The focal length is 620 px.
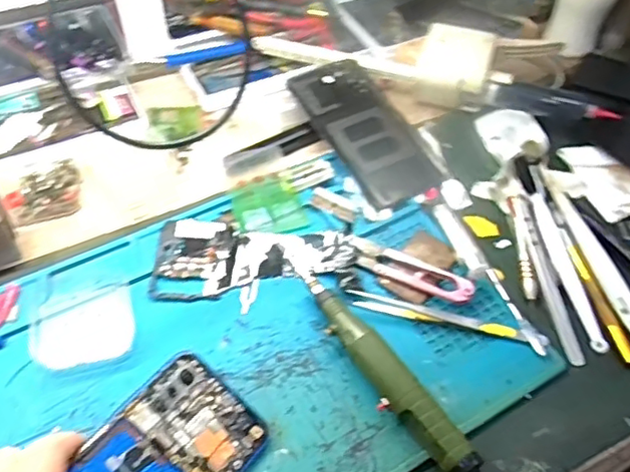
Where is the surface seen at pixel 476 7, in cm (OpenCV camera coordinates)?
(16.7, -23.7, 64.3)

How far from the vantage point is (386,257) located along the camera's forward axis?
45.0 cm

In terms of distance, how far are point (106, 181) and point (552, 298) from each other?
35.1 centimetres

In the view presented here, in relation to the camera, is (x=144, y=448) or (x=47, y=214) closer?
(x=144, y=448)

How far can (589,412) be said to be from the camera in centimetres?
38.8

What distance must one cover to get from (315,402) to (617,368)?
7.78 inches

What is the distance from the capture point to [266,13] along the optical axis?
24.58 inches

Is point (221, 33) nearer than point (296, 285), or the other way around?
point (296, 285)

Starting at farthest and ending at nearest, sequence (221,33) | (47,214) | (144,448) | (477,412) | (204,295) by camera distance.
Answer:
(221,33) > (47,214) > (204,295) > (477,412) > (144,448)

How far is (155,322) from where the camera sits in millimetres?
416

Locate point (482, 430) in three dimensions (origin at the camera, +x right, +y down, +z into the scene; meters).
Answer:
(0.102, 0.119, 0.381)

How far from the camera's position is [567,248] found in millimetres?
457

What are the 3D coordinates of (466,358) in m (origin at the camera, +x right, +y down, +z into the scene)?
(0.099, 0.080, 0.406)

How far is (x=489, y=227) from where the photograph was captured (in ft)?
1.568

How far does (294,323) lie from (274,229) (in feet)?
0.265

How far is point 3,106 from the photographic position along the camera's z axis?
550 mm

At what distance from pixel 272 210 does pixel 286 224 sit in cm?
1.7

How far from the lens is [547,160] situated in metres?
0.504

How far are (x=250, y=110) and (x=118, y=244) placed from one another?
0.608 feet

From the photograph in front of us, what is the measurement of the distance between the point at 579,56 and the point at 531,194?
0.221 metres

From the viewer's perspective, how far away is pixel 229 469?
13.84 inches

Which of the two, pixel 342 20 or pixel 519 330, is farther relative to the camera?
pixel 342 20

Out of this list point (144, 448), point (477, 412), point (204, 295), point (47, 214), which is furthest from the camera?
point (47, 214)
